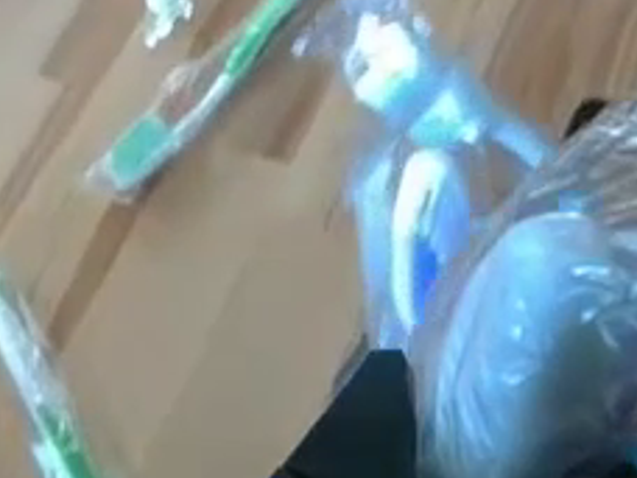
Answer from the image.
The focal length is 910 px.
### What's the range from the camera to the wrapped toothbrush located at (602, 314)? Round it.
around 7 cm

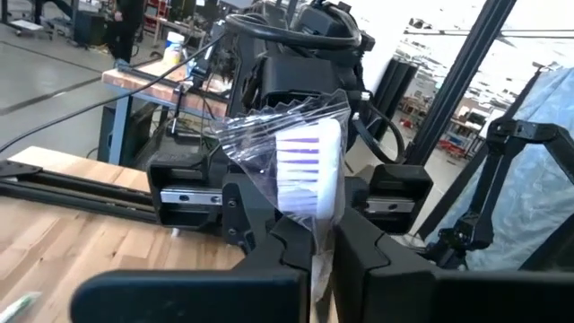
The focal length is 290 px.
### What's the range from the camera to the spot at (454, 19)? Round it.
around 439 cm

